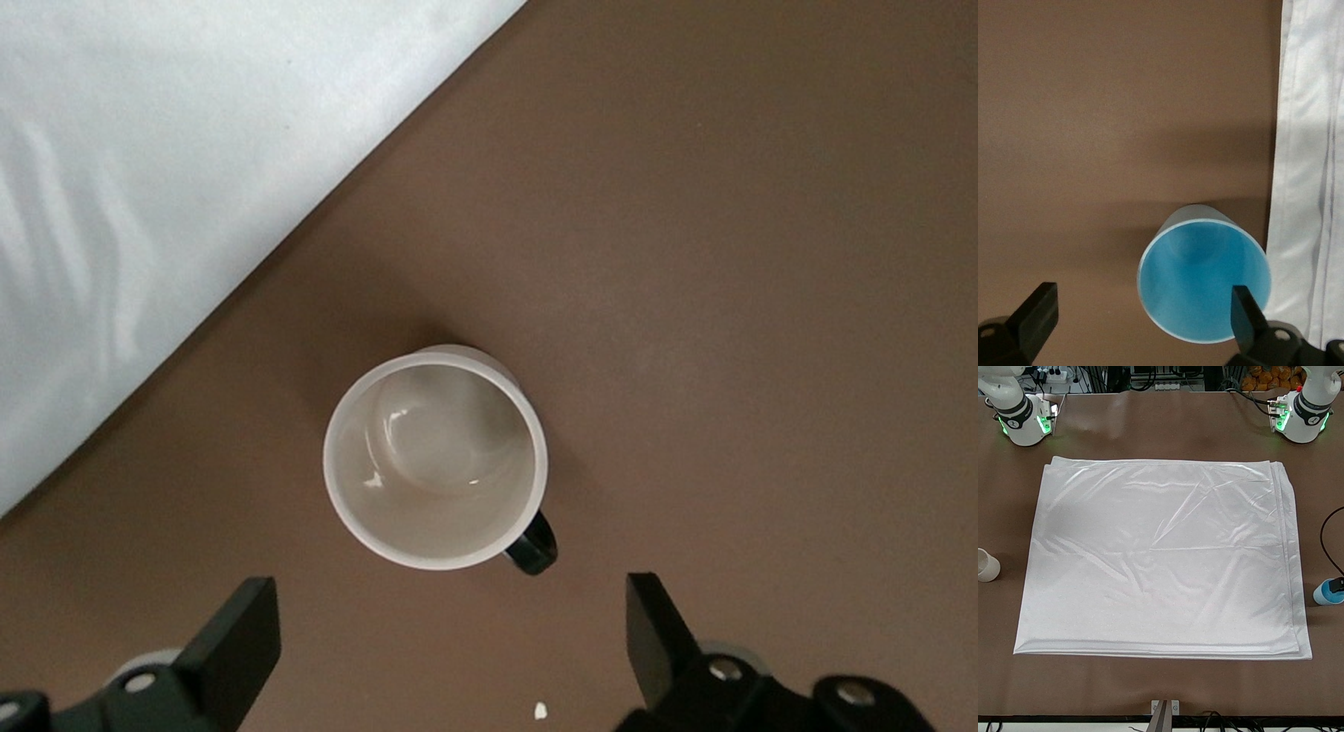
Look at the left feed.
Looking down the gripper's axis, how far ahead of the tips is the mug at 434,457? -> 17.0 cm.
Which way, and how far, should the hand shift sideways to be centered on the mug at 434,457? -> 2.0 cm to the left.
